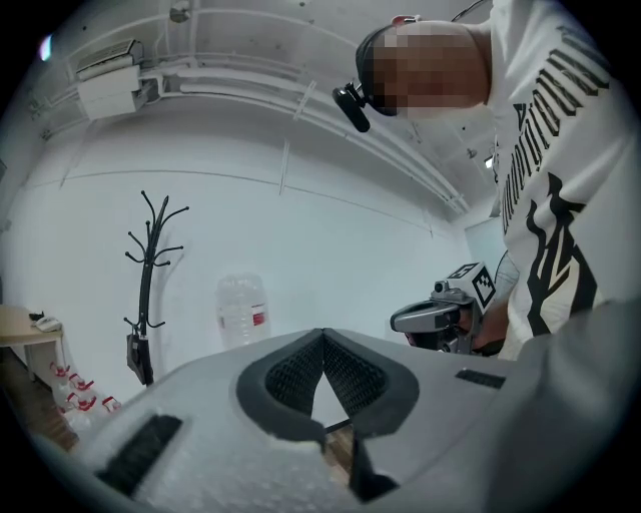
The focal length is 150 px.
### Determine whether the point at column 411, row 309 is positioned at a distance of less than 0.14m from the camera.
no

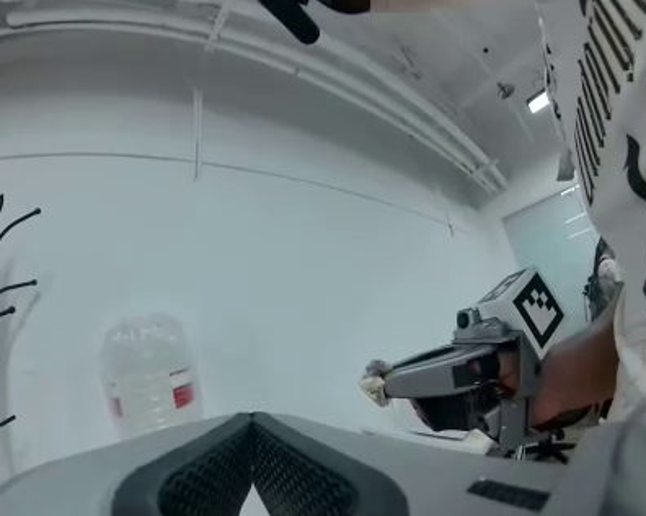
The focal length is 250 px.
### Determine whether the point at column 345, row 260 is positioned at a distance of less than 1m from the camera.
no

